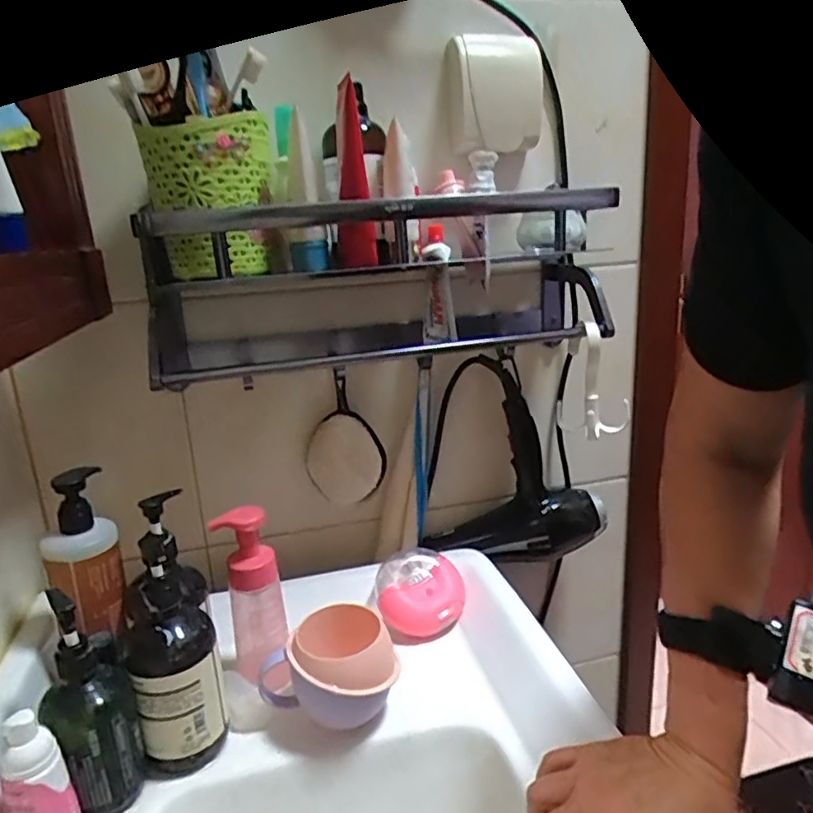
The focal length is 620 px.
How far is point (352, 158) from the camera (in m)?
0.566
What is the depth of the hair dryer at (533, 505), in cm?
78.7
